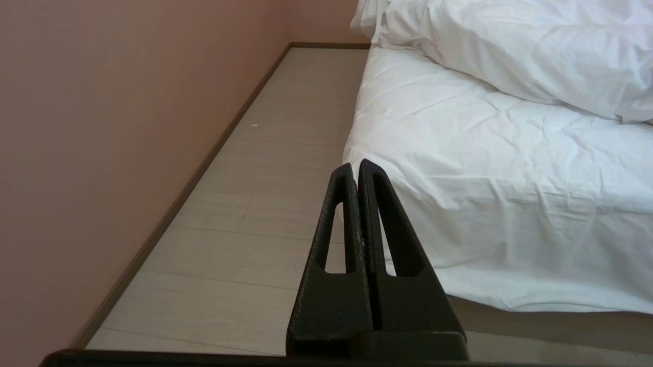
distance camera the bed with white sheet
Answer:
53.4 cm
